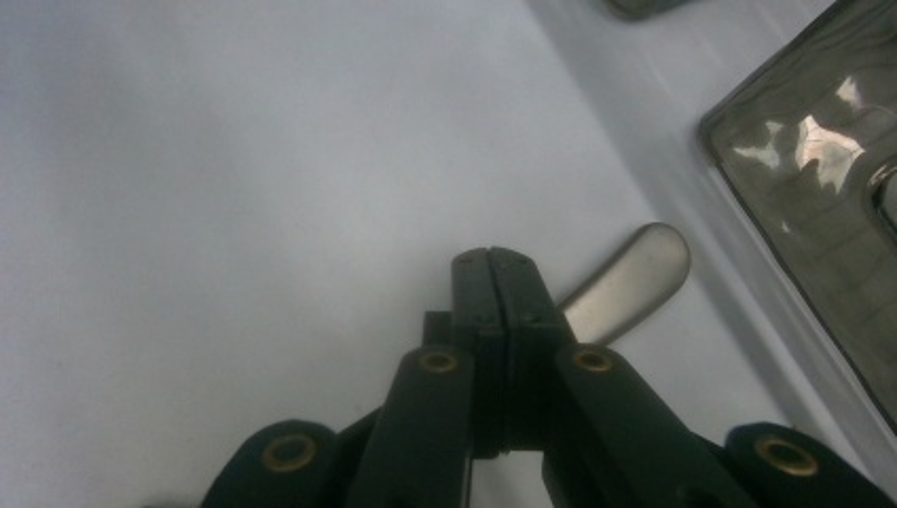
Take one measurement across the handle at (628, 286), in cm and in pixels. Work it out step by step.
Physical span ≈ 1.7 cm
Opposite edges: (606, 263), (653, 311)
Span in pixels = √((653 − 606)² + (311 − 263)²) = 67 px
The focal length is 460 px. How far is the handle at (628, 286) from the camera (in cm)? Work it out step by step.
Depth = focal length × physical span ÷ span in pixels = 460 × 1.7 ÷ 67 = 11.7 cm
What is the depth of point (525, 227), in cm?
12.1
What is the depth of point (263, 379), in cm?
10.4
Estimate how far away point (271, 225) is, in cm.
11.3
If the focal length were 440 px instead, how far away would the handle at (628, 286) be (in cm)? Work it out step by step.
Depth = focal length × physical span ÷ span in pixels = 440 × 1.7 ÷ 67 = 11.2 cm
